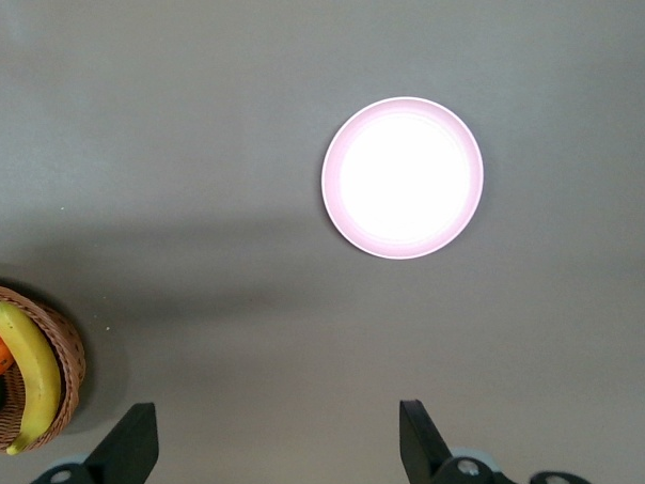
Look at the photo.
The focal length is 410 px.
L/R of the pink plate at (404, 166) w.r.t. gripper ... right
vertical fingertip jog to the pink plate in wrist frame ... up: 13.3 centimetres
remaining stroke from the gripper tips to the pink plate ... 37.3 centimetres
